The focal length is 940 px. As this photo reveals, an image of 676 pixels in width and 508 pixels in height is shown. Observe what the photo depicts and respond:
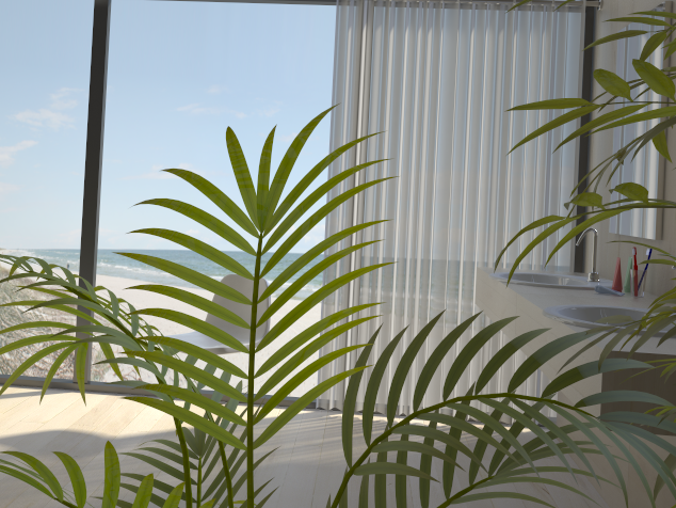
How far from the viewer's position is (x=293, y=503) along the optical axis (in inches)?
133

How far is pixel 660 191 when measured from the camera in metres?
3.52

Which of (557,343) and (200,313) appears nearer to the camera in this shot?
(557,343)

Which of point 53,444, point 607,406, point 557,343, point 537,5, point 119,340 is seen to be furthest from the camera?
point 537,5

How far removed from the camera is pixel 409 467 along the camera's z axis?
94cm

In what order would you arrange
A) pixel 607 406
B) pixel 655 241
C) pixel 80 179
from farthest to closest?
pixel 80 179, pixel 655 241, pixel 607 406

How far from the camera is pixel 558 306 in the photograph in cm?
289

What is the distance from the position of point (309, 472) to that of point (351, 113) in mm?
1788

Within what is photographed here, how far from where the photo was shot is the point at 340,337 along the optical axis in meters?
4.72

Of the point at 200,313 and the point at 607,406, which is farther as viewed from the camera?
the point at 200,313

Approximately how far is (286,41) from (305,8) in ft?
2.00

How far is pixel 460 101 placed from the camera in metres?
4.61

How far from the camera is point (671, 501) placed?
116 inches

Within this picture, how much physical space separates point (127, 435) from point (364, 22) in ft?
7.33

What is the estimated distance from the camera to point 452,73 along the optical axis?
180 inches

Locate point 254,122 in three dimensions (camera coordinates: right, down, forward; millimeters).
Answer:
(-1338, -2108, 14965)

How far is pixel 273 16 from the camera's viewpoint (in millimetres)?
14870

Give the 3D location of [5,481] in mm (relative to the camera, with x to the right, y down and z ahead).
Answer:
(-1184, 811, 3361)

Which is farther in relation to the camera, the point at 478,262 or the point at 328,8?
the point at 328,8

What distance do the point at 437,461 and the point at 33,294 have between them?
11570 millimetres

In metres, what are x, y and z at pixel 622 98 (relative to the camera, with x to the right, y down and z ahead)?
(1.19, -0.65, 4.03)

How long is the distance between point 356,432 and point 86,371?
1.46 m

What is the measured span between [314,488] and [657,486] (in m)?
2.58
